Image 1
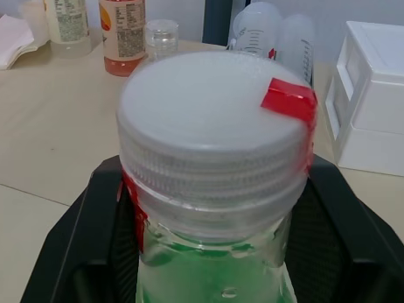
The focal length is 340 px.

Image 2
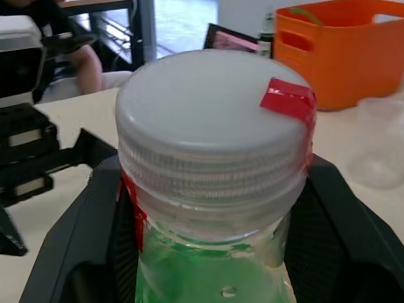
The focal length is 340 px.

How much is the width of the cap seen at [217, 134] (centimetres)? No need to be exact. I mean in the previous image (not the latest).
Around 3 cm, I'd say.
